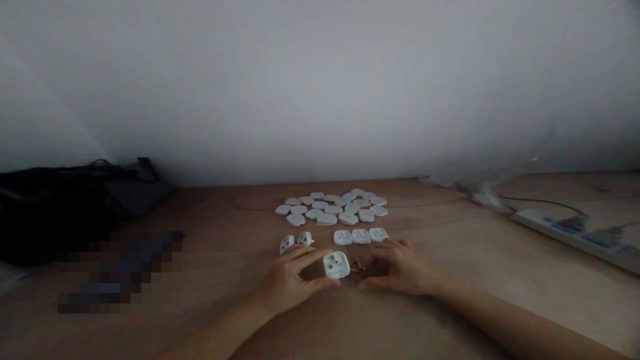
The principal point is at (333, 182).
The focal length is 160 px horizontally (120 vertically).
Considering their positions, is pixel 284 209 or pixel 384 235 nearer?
pixel 384 235

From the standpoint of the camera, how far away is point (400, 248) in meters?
0.268

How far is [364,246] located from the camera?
1.113ft

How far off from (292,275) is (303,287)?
2.7cm

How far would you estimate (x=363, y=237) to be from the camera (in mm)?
361

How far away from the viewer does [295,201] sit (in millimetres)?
514

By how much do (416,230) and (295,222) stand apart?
0.952ft

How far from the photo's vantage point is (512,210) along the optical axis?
1.438 feet

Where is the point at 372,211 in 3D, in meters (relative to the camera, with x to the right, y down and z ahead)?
(0.107, 0.106, 0.444)

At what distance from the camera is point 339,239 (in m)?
0.356

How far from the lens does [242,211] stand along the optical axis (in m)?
0.477

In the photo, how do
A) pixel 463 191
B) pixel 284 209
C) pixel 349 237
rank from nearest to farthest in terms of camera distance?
1. pixel 349 237
2. pixel 284 209
3. pixel 463 191

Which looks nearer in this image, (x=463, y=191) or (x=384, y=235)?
(x=384, y=235)

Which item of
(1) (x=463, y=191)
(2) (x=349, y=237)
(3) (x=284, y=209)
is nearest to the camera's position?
(2) (x=349, y=237)

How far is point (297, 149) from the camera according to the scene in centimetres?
55.0

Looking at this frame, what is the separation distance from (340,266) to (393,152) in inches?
19.29

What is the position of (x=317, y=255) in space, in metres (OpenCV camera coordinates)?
(-0.025, 0.151, 0.254)

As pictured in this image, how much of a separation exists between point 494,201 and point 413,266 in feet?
1.339

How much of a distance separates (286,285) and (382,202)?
14.20 inches

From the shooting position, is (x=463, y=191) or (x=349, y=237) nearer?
(x=349, y=237)

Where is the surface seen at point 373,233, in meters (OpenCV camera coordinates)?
(0.089, 0.155, 0.369)

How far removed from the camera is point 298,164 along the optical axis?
0.568m

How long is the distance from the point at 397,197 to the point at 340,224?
0.809 ft
